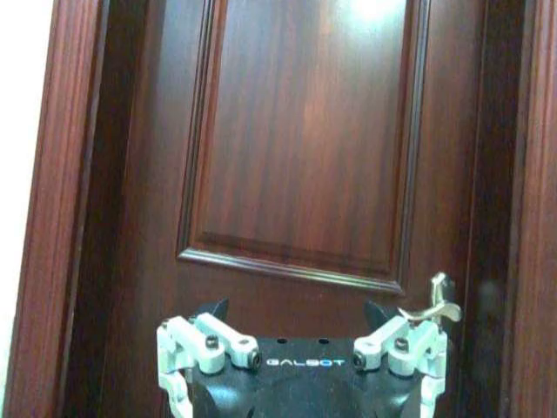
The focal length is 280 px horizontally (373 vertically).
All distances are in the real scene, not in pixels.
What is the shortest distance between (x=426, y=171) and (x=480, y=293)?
0.184 m

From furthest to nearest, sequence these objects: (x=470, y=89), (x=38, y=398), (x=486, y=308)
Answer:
(x=470, y=89) > (x=486, y=308) > (x=38, y=398)

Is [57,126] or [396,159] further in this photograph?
[396,159]

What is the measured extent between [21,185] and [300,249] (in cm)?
45.4

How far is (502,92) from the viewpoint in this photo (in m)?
0.484

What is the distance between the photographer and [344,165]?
0.532 metres

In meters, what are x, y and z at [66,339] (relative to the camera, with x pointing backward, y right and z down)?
(-0.423, -0.320, 0.140)

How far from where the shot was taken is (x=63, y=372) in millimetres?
422

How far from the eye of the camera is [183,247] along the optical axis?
52.2cm

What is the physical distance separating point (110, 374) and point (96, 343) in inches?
2.34

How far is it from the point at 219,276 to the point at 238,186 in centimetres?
12.8

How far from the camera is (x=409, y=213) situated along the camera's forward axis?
1.734ft

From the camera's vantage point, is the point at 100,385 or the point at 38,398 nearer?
the point at 38,398

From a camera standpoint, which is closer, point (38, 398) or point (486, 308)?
point (38, 398)

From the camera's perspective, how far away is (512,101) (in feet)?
1.522

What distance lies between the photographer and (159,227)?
1.713ft

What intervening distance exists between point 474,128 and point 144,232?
63.6 cm

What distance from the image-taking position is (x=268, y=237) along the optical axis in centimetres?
52.5

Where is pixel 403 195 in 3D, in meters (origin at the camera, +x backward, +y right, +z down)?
(-0.530, 0.228, -0.026)

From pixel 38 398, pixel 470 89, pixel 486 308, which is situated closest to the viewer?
pixel 38 398

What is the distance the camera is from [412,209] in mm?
529

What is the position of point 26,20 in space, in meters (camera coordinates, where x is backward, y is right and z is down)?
(-0.451, -0.404, -0.230)

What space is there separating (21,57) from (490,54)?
80.0 cm
